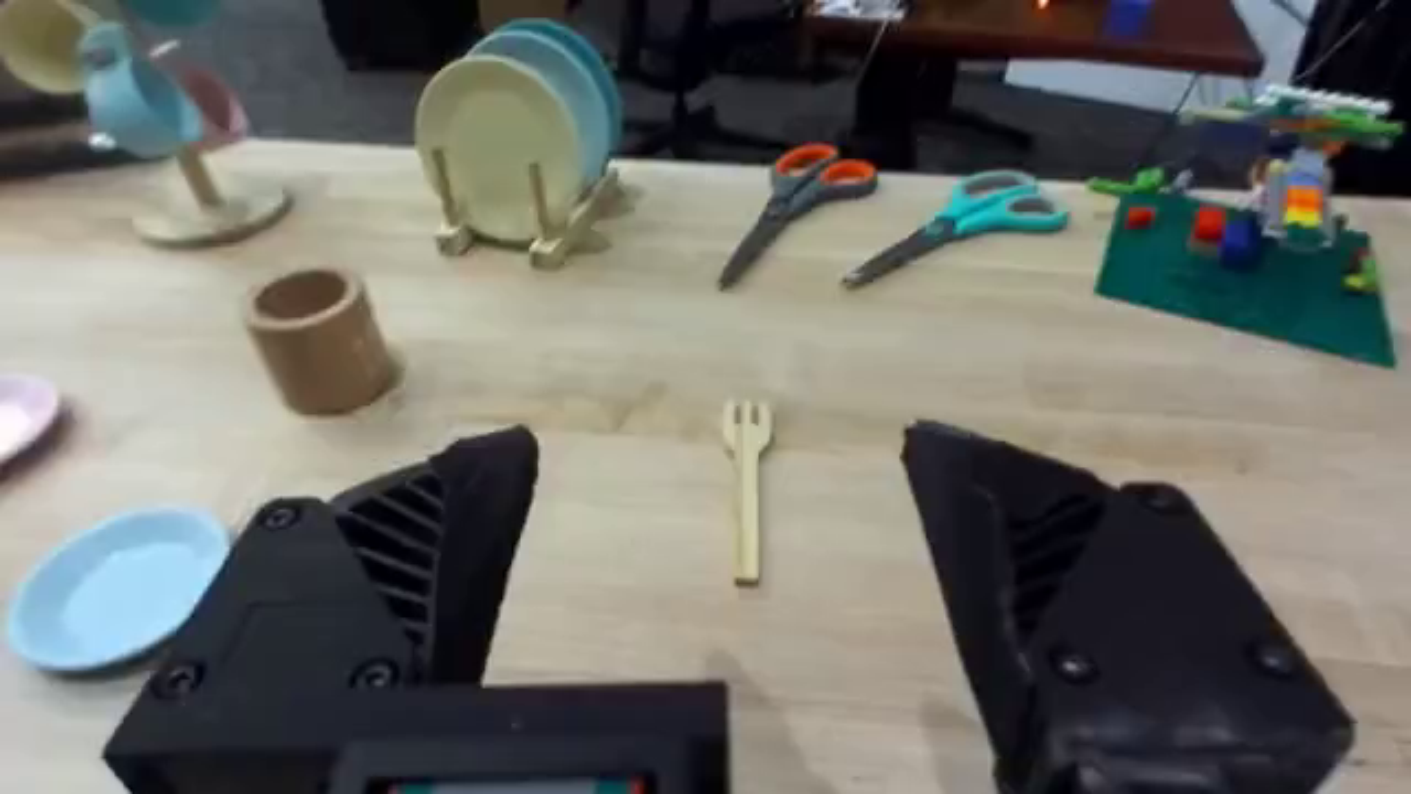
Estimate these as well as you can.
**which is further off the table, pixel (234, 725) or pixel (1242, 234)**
Pixel (234, 725) is higher.

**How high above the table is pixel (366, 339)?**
It's 1.4 inches up.

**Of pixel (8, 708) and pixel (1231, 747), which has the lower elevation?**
It's pixel (8, 708).

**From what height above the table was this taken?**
The camera is at 11.3 inches.

